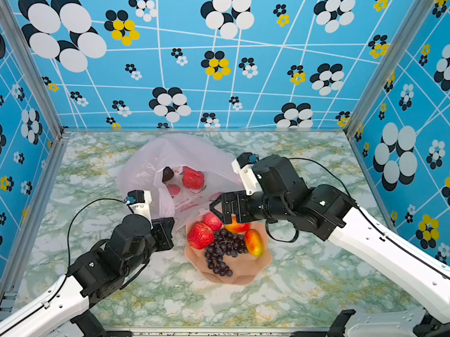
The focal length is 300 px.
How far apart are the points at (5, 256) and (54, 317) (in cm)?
55.5
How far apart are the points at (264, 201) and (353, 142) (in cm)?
84.4
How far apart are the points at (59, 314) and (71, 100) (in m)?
0.851
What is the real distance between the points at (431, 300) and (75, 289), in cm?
53.4
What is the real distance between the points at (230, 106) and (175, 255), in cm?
60.4
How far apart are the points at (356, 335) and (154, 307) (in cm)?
47.5
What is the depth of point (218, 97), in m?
1.155
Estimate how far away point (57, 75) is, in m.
1.073
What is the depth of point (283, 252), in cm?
90.8
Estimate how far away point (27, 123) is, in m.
1.058
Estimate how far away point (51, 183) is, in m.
1.089
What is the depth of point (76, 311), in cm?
51.3
